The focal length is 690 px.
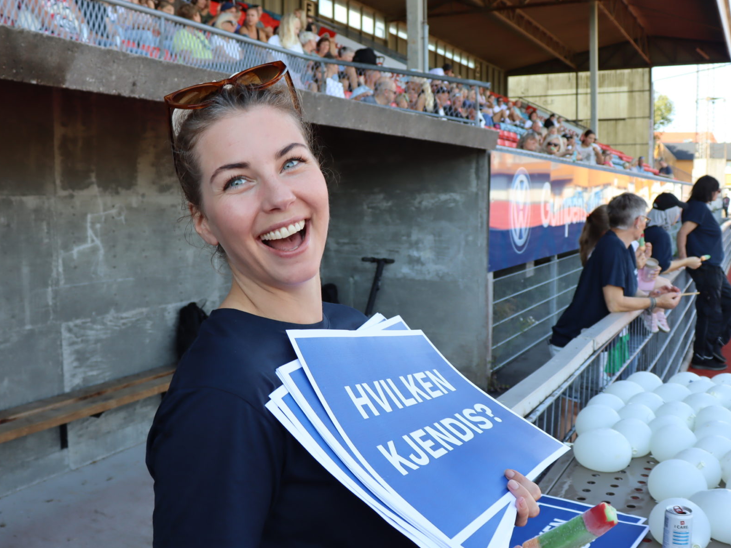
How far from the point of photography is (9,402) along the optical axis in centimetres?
539

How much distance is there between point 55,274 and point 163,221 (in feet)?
4.18

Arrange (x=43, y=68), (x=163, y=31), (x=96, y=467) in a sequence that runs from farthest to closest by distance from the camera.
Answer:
(x=96, y=467), (x=163, y=31), (x=43, y=68)

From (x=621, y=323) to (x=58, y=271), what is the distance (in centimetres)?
438

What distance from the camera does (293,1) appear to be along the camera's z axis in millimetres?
16424

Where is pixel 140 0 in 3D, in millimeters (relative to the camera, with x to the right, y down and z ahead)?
(-2051, -2493, 6346)

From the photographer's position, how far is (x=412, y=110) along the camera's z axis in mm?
7395

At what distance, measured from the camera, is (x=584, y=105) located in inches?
1233

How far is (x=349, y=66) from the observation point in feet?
25.5

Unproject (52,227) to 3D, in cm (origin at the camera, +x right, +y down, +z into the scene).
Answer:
(-252, -37, 567)

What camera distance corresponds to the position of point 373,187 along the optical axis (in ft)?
29.4

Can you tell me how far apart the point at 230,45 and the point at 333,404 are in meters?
4.69

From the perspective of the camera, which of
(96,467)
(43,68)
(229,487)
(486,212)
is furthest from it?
(486,212)

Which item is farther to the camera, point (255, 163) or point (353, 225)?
point (353, 225)

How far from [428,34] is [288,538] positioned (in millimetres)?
24111

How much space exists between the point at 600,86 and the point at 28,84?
30.2 meters

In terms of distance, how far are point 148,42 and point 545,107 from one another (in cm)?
3021

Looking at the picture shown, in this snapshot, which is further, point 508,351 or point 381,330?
point 508,351

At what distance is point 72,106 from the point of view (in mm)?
5770

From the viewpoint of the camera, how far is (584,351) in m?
2.96

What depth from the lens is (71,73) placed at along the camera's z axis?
11.8 ft

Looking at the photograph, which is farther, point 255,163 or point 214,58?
point 214,58

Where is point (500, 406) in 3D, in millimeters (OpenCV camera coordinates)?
(272, 266, 1386)
